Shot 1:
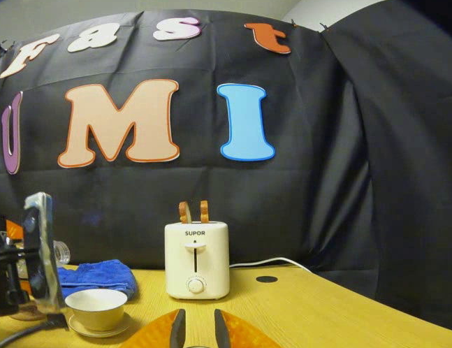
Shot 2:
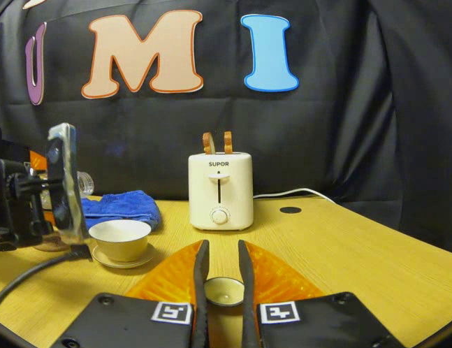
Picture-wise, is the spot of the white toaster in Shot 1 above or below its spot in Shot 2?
below
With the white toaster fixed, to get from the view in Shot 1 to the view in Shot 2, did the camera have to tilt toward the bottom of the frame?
yes
